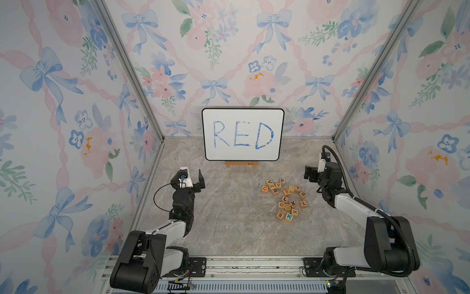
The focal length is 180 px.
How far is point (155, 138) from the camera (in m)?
1.214
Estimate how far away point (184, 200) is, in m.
0.651
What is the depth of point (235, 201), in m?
0.953
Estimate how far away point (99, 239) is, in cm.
71.3
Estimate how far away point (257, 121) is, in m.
0.948
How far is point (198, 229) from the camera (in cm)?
86.2
